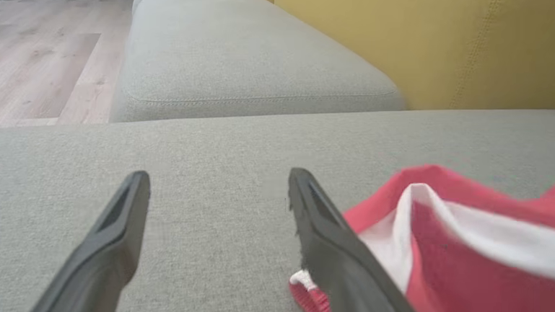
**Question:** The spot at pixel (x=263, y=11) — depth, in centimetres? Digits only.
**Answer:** 110.8

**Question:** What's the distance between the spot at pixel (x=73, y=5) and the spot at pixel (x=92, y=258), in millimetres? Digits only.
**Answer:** 3528

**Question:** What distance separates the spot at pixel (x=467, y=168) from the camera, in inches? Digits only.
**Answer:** 15.0

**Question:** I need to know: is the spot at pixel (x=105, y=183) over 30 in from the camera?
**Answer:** No

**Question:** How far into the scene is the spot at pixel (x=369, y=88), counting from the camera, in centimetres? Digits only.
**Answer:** 69.8

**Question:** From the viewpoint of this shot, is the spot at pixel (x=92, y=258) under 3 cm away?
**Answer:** No

